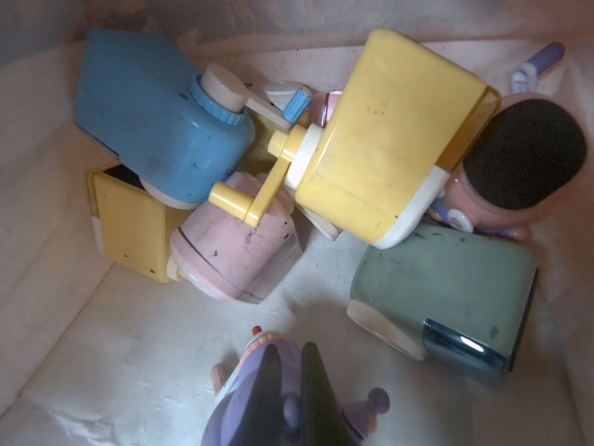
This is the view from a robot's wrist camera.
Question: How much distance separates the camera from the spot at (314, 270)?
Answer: approximately 8 in

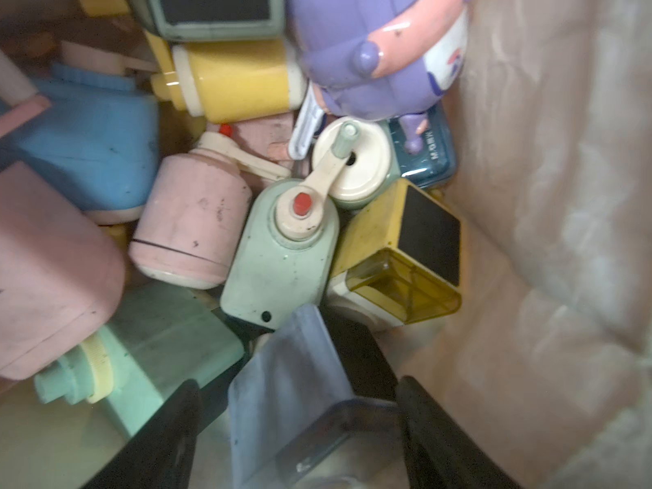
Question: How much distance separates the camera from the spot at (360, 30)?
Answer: approximately 4 in

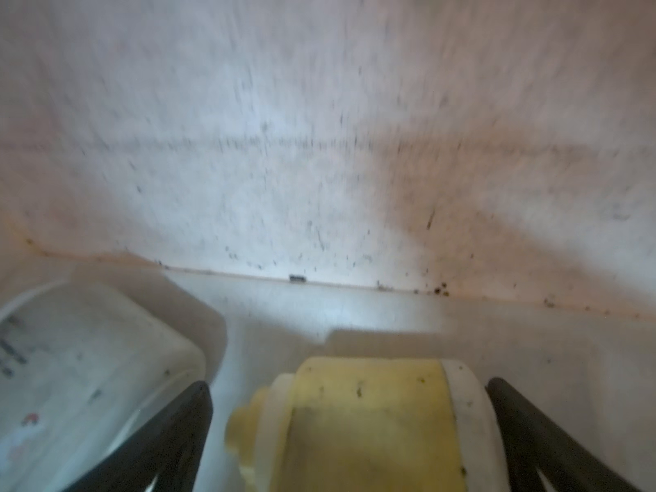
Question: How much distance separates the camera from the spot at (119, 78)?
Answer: approximately 4 in

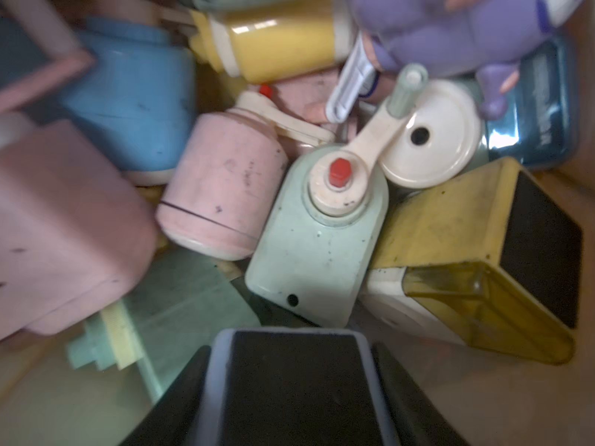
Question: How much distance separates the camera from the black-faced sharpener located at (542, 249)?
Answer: approximately 4 in

